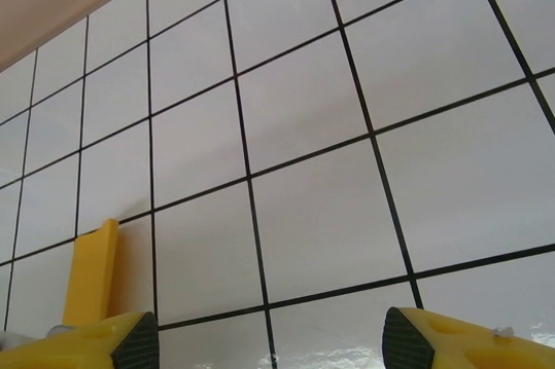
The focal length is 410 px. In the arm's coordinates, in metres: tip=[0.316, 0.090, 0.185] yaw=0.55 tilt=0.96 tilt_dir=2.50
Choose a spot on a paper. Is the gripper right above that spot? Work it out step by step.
Paper: pixel (93, 274)
Going straight down, the gripper lands at: (412, 343)
Offset right in the picture ≈ -0.257 m
Offset up in the picture ≈ 0.063 m
Picture right, in the arm's axes = (cos(yaw), sin(yaw)) = (cos(0.55), sin(0.55)) = (0.853, 0.523)
Picture up, in the arm's axes = (-sin(yaw), cos(yaw)) = (-0.523, 0.853)
Move = offset right × picture right + offset up × picture up = -0.257 × (0.853, 0.523) + 0.063 × (-0.523, 0.853) = (-0.252, -0.081) m
New position = tip + move = (0.316, 0.090) + (-0.252, -0.081) = (0.064, 0.009) m
Length of the move = √((-0.252)² + (-0.081)²) = 0.265 m
Lined up (within 0.02 m)? 0.265 ≥ 0.02, so no
